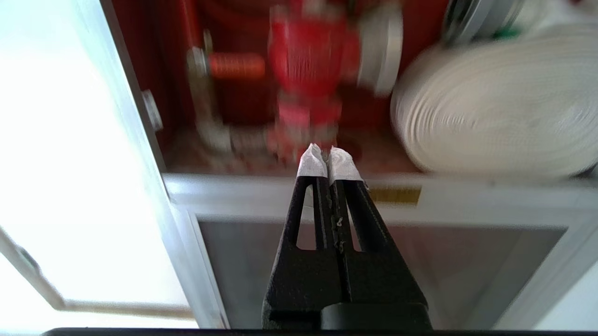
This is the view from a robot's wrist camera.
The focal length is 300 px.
Q: Would you say point <511, 129> or point <436, 305> is farther from the camera?
A: point <436, 305>
Q: Determine whether point <487, 233> is positioned at a distance of less than 0.31 metres from the camera. (yes/no)
A: no
Q: Quick one: depth of point <466, 51>, in metres?
A: about 0.348 metres
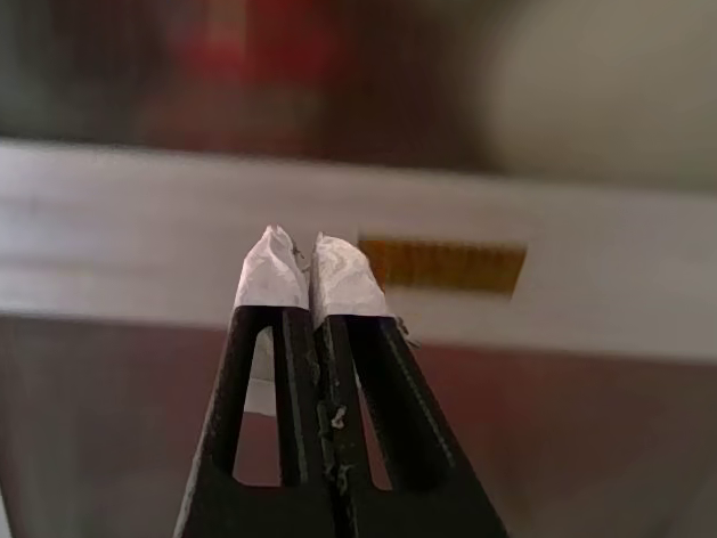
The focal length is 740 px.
Q: Would you say point <196, 293> or point <66, 23> is farther from the camera?
A: point <196, 293>
Q: Determine whether point <296, 105> is positioned at a distance of less than 0.64 metres from the camera. (yes/no)
A: yes
Q: Quick one: depth of point <182, 352>, in metres?
A: about 0.445 metres
